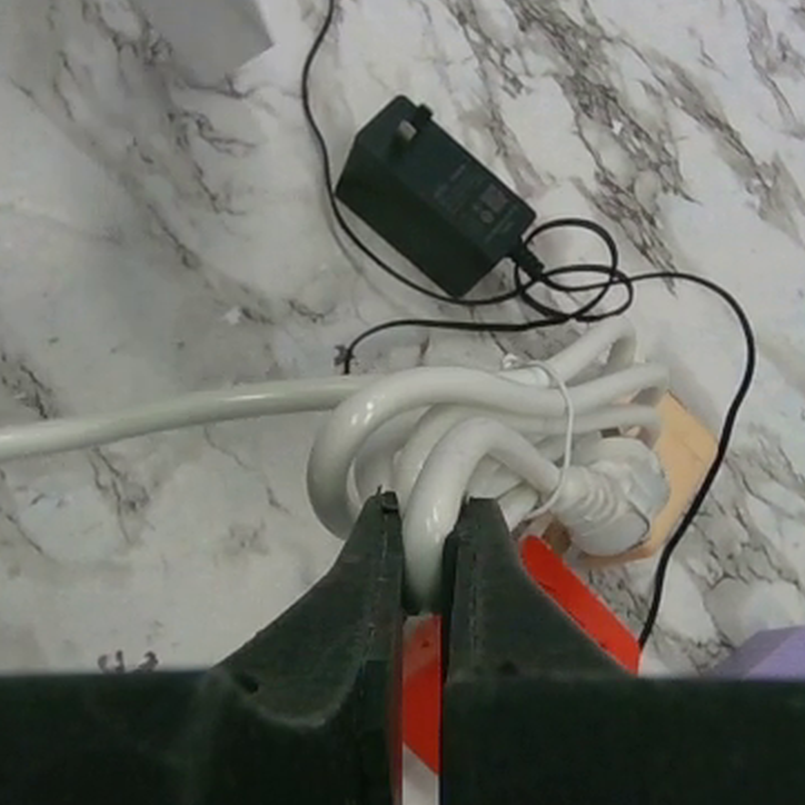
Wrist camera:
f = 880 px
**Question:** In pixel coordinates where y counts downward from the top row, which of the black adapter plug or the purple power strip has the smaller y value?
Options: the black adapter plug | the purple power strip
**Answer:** the black adapter plug

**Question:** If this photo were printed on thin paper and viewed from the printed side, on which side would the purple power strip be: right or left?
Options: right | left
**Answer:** right

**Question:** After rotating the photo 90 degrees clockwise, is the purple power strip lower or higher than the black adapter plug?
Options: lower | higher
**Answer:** lower

